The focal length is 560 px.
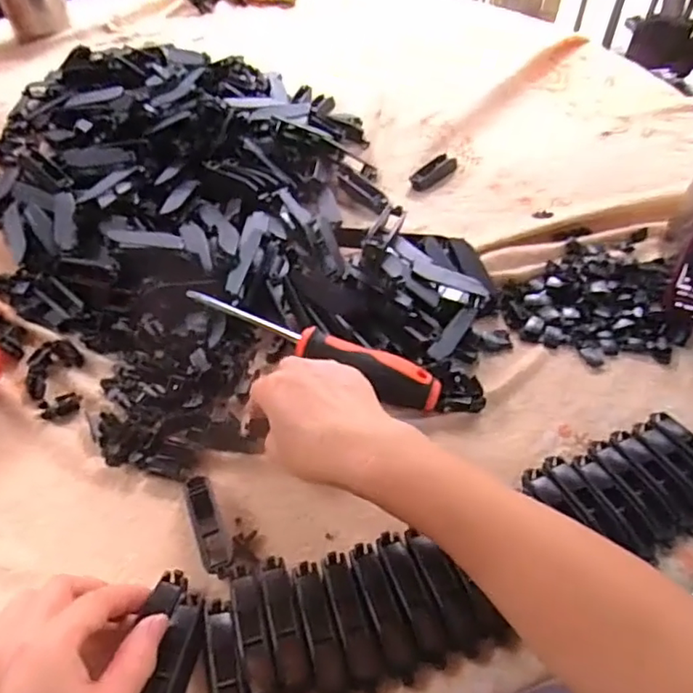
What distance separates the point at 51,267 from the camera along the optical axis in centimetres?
48.6

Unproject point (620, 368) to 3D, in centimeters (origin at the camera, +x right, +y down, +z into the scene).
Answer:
(21.4, 1.7, 43.9)

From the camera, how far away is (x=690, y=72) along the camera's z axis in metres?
1.52

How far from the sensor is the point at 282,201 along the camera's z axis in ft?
1.76

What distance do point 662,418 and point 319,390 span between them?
0.827ft

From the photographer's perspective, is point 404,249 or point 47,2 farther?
point 47,2

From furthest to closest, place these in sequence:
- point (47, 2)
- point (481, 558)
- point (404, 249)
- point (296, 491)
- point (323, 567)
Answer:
point (47, 2), point (404, 249), point (296, 491), point (323, 567), point (481, 558)

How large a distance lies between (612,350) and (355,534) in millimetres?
254

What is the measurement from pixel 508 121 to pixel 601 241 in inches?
8.68

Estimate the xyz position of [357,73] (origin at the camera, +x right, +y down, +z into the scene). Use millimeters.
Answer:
(14, -363, 746)

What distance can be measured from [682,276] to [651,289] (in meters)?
0.03

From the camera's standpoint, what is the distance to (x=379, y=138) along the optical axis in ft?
2.11

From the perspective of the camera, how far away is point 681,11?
154.6cm

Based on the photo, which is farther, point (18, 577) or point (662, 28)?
point (662, 28)

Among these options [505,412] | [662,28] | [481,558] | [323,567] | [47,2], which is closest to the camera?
[481,558]

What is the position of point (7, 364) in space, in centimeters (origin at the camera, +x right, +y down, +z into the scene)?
(-26.7, 1.4, 44.3)

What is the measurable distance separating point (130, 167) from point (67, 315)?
0.16 metres

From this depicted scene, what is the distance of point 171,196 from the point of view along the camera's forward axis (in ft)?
1.76

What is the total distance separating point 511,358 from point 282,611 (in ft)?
0.83

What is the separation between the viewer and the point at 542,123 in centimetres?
66.5

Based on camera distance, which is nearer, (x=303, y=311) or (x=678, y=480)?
(x=678, y=480)

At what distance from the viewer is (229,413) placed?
0.40 meters

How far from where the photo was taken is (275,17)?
0.88m
